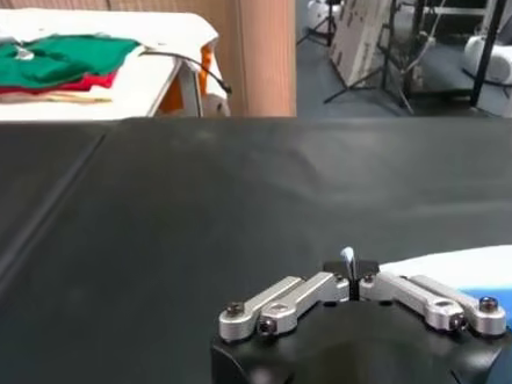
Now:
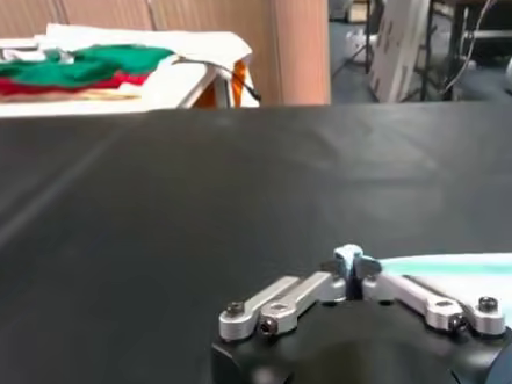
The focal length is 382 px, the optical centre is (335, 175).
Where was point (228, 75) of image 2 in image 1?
[196, 68]
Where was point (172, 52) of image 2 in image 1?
[138, 44]
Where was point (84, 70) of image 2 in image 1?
[48, 70]
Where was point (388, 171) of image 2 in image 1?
[364, 196]
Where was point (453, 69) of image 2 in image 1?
[414, 49]
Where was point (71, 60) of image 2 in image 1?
[30, 56]
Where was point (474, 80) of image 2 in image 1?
[434, 58]
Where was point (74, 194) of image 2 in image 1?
[63, 221]
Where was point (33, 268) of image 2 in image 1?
[38, 306]
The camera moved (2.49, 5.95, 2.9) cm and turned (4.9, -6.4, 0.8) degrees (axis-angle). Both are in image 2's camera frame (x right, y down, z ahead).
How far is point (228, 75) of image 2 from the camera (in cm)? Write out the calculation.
Match in image 1: (196, 68)
Lens distortion: small
Without the rotation = (196, 68) rotated by (-4.9, 6.4, -0.8) degrees = (244, 107)
Parallax in y = 107 − 75 = 32 px
Pixels from centre = 107 − 175 = -68 px
Depth = (focal length × move down − pixels from centre × move ahead) ÷ parallax = (382 × 5.95 − (-68) × 2.9) ÷ 32 = (2272.9 − (-197.2)) ÷ 32 = 2470.1 ÷ 32 = 77.2 cm
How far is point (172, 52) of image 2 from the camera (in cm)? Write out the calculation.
Match in image 1: (138, 44)
Lens distortion: small
Without the rotation = (138, 44) rotated by (-4.9, 6.4, -0.8) degrees = (192, 87)
Parallax in y = 87 − 52 = 35 px
Pixels from centre = 87 − 175 = -88 px
Depth = (focal length × move down − pixels from centre × move ahead) ÷ parallax = (382 × 5.95 − (-88) × 2.9) ÷ 35 = (2272.9 − (-255.2)) ÷ 35 = 2528.1 ÷ 35 = 72.2 cm
